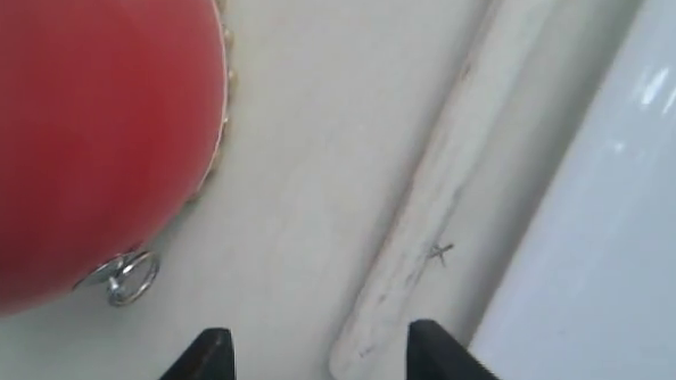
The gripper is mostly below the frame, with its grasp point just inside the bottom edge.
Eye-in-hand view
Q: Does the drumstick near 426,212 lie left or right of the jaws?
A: Right.
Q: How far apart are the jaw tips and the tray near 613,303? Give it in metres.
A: ~0.082 metres.
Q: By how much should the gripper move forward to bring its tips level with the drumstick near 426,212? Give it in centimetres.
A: ~5.0 centimetres.
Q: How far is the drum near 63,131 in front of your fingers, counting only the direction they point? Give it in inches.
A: ~0.3 inches.
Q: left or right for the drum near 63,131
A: Left.
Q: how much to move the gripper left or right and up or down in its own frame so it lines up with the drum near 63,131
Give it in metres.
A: Left by 0.049 metres; up by 0.050 metres.
